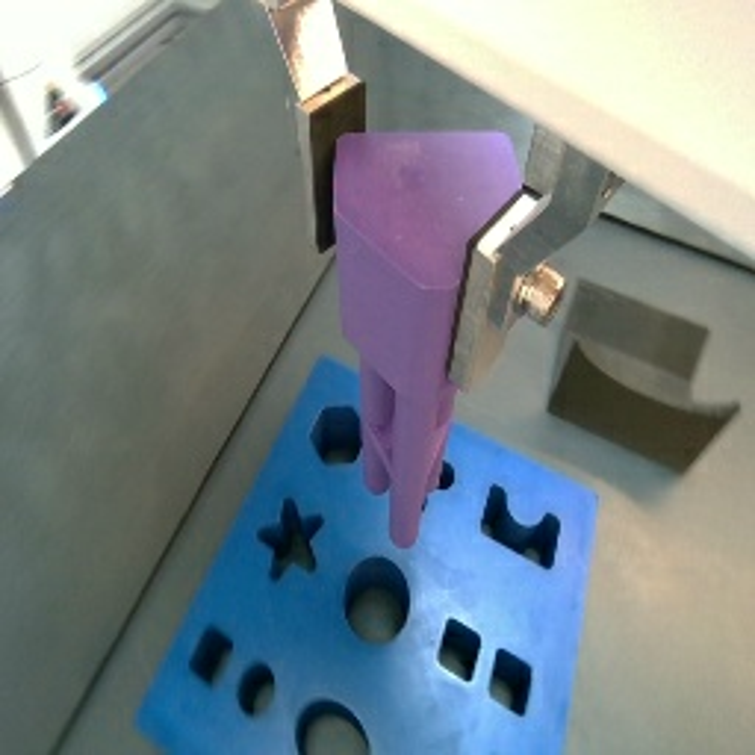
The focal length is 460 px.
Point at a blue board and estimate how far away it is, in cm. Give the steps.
Location: (308, 620)
Edge pixels: (224, 542), (564, 714)
Apparent size = √((564 − 224)² + (714 − 542)²) = 381 px
Actual size ≈ 22.6 cm
Depth = focal length × actual size ÷ apparent size = 460 × 22.6 ÷ 381 = 27.3 cm
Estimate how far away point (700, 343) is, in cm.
42.0
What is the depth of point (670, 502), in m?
0.379
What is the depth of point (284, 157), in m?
0.426
